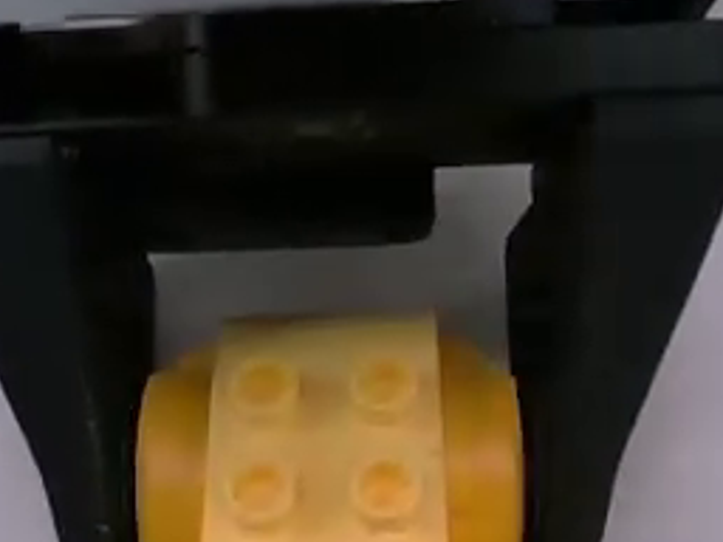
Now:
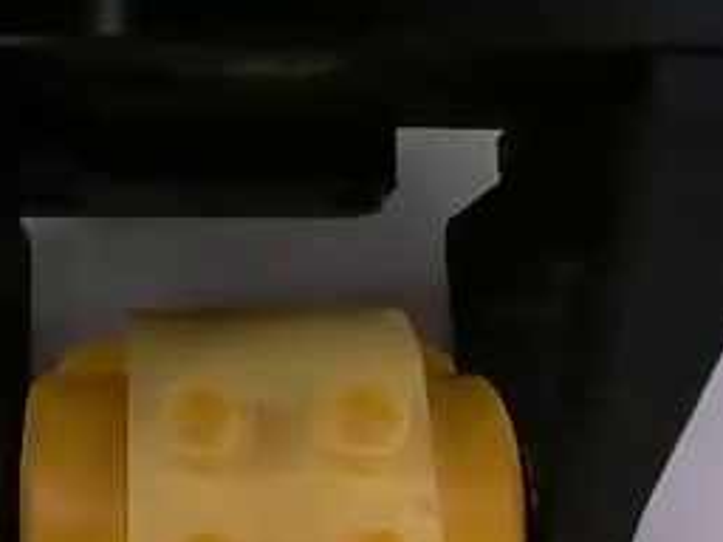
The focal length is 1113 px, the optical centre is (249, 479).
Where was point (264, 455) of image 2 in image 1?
[299, 417]
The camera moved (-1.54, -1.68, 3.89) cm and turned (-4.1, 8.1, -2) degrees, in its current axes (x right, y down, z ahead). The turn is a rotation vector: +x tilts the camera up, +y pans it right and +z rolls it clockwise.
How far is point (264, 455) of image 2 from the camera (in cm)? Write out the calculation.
Match in image 1: (299, 417)
Lens distortion: small
Corrected for the turn = (299, 417) rotated by (4.1, -8.1, 2) degrees = (145, 335)
Shift in y = 335 - 455 = -120 px
Pixels from centre = 335 - 479 = -144 px
Depth = (focal length * move down - pixels from centre * move ahead) / shift = (1113 * (-1.68) - (-144) * 3.89) / (-120) = (-1869.84 - (-560.16)) / (-120) = -1309.68 / (-120) = 10.9 cm
